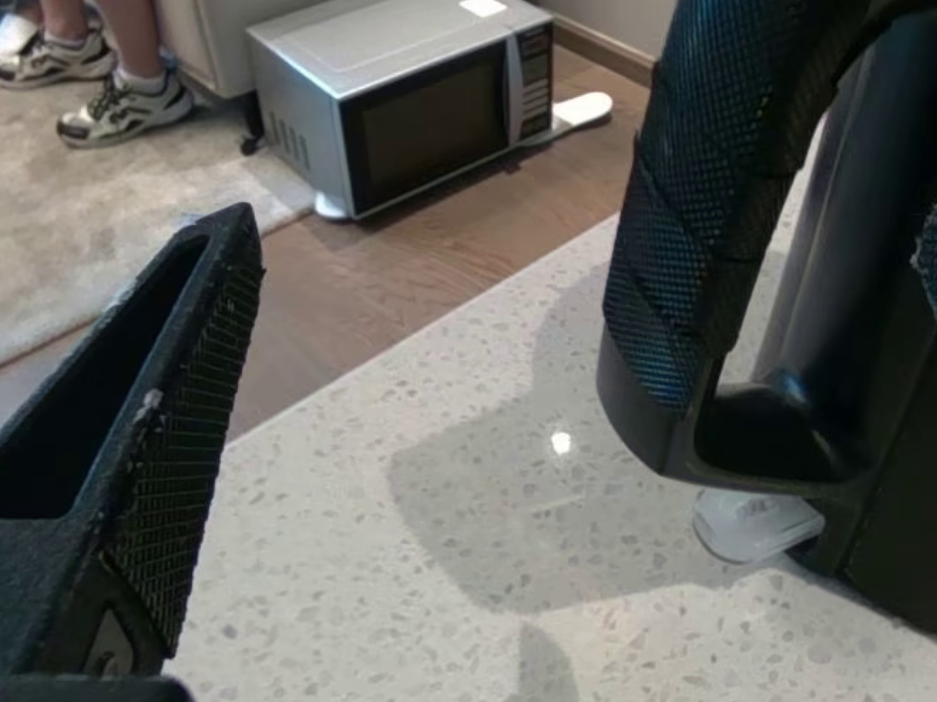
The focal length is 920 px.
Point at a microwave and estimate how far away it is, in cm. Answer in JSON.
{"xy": [400, 71], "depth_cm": 153.6}
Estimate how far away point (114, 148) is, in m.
1.84
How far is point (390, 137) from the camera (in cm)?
157.3
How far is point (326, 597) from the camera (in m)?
0.23
